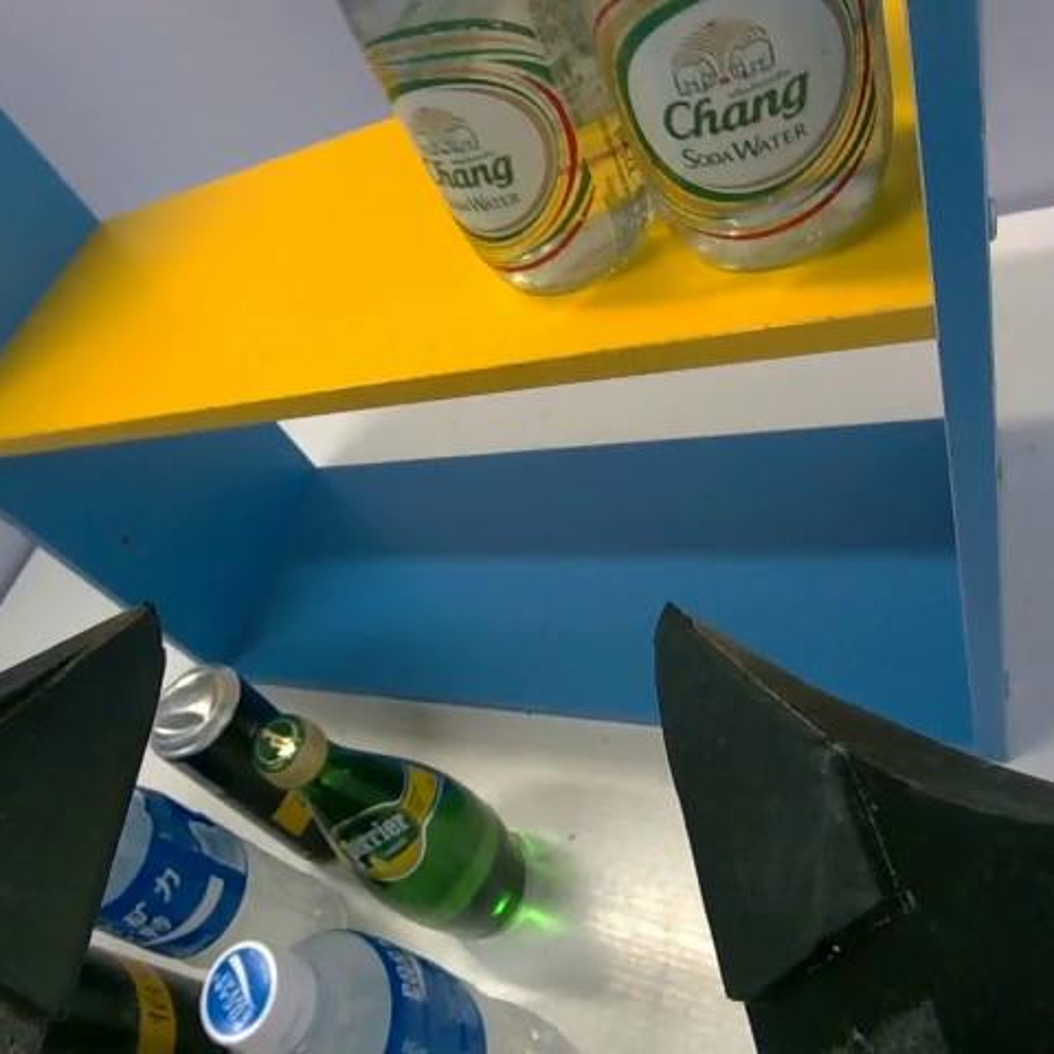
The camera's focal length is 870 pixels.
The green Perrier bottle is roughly 5.5 cm across.
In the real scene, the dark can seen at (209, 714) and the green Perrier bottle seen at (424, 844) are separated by 12.7 cm, point to point.
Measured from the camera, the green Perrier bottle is 37.9 cm away.
